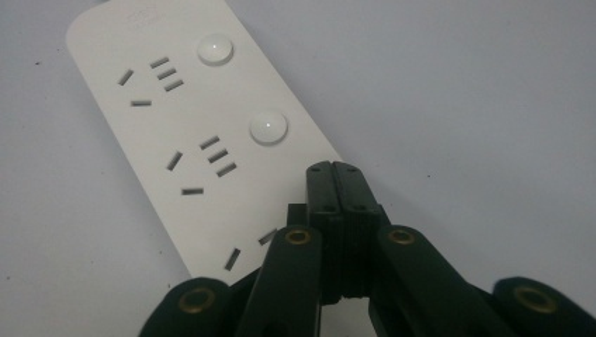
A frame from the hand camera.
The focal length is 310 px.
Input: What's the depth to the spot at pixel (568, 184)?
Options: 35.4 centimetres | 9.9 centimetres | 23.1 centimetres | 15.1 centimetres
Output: 15.1 centimetres
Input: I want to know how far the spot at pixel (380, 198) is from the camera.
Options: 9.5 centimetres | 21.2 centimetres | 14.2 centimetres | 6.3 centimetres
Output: 14.2 centimetres
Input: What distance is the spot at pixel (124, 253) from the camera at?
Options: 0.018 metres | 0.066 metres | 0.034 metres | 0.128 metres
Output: 0.128 metres
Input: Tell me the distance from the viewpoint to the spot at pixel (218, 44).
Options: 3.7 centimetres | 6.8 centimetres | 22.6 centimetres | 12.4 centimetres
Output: 12.4 centimetres
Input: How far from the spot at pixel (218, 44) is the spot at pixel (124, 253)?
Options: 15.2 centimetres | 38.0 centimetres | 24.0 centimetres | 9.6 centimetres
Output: 9.6 centimetres
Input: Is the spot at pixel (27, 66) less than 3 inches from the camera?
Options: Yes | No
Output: No
